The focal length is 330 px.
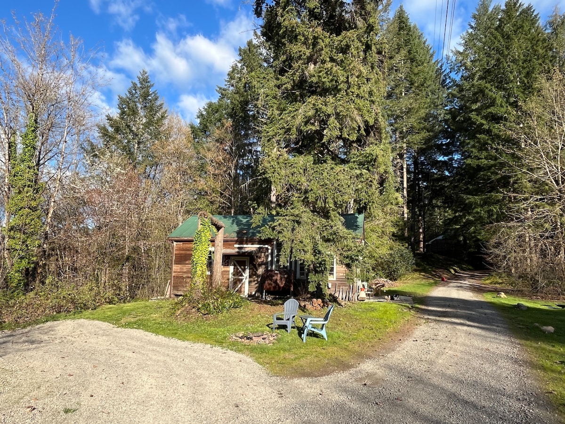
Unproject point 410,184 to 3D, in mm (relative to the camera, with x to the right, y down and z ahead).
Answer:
(13580, -2865, 35000)

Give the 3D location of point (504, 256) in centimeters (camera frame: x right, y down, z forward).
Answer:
(1162, 231, 1734)

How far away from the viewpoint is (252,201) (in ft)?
42.7

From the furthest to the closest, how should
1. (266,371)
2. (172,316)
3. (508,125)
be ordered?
(508,125)
(172,316)
(266,371)

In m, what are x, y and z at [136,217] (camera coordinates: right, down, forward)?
(-7.97, 0.30, 18.08)

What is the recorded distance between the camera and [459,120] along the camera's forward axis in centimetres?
2658

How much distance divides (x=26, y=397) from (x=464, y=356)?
768cm

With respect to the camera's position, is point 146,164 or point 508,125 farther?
point 146,164

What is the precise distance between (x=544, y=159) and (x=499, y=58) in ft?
37.7

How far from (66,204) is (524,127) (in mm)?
24703

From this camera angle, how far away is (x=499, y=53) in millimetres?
23375

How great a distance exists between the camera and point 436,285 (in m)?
21.5

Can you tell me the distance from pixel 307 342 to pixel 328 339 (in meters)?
0.58

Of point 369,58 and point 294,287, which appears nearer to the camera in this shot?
point 369,58

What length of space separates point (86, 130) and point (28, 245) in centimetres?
679

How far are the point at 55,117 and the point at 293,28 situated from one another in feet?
40.3

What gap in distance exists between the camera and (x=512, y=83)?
22.2 meters

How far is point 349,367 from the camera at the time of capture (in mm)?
6207

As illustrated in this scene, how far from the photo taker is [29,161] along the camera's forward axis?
14211 millimetres

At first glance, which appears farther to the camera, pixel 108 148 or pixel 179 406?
pixel 108 148

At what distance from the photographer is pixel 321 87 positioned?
12336 millimetres

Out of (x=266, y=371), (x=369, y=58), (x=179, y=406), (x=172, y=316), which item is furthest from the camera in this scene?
(x=369, y=58)

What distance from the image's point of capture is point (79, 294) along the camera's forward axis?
13344 millimetres
